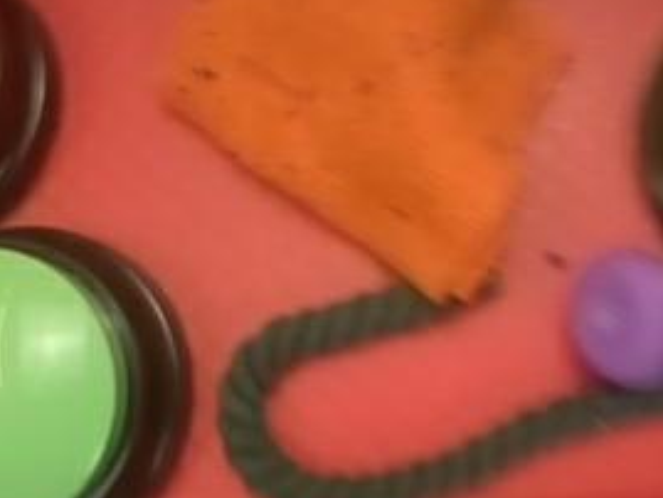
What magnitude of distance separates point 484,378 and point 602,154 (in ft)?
0.24

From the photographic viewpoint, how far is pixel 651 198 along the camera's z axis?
0.716ft

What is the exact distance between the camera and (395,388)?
0.737 feet

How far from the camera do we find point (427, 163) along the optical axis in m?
0.21

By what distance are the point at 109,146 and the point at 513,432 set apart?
145 millimetres

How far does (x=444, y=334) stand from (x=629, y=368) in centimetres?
5.1

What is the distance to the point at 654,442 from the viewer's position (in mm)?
214

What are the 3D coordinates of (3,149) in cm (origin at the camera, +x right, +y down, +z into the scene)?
(-9.3, -2.8, 24.1)

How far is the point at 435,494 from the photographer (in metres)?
0.22

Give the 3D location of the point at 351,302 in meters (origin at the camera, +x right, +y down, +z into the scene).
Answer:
(0.005, 0.015, 0.228)

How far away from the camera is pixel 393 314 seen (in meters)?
0.23

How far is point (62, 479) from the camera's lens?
0.658ft

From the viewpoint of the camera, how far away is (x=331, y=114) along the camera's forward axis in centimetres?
21.4

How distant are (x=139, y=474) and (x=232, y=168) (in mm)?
91

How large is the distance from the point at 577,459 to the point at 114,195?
0.15 meters

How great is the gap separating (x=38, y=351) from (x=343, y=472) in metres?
0.09

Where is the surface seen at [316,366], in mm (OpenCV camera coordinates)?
(-5, 33, 229)

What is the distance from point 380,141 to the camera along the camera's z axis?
209 mm
